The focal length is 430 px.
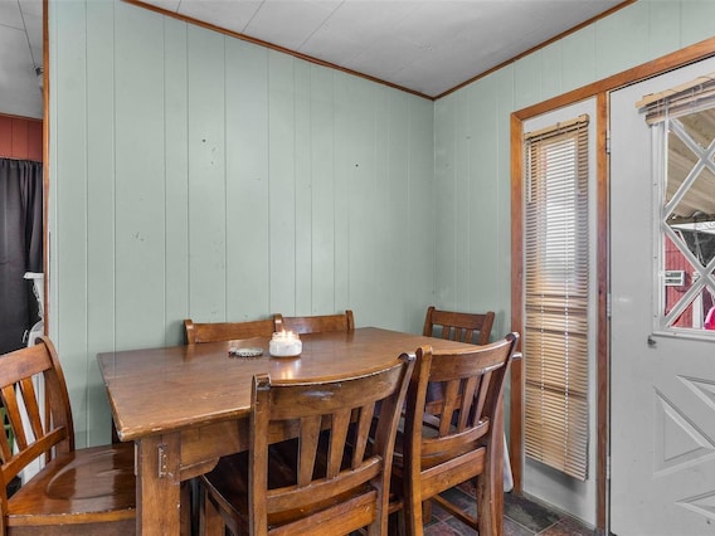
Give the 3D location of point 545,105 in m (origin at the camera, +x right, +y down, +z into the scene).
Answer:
(1.07, -0.93, 2.48)

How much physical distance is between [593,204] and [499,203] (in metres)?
0.59

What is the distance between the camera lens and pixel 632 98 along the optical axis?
2.11 m

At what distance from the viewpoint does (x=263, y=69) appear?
2.43m

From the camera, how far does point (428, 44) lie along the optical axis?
2.50 m

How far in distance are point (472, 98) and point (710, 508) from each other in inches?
98.6

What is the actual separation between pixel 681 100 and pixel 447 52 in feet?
4.02

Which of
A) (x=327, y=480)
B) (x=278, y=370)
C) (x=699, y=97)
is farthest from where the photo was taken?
(x=699, y=97)

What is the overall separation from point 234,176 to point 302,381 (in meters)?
1.61

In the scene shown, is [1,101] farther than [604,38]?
Yes

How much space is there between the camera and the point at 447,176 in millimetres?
3106

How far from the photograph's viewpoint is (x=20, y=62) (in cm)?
251

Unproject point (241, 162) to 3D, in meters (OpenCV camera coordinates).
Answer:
(-0.65, -0.58, 2.35)

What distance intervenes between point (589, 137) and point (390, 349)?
1.51m

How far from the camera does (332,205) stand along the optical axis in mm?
2728

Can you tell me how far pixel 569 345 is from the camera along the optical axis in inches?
92.3

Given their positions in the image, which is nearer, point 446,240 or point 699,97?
point 699,97

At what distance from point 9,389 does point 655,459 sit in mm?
2600

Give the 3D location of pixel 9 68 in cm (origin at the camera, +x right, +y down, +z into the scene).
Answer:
(-217, -124, 258)

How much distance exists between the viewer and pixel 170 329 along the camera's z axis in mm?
2115

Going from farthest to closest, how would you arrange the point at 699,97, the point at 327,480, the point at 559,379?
the point at 559,379
the point at 699,97
the point at 327,480

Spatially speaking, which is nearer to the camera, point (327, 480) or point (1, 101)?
point (327, 480)

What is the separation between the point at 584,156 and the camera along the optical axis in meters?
2.30
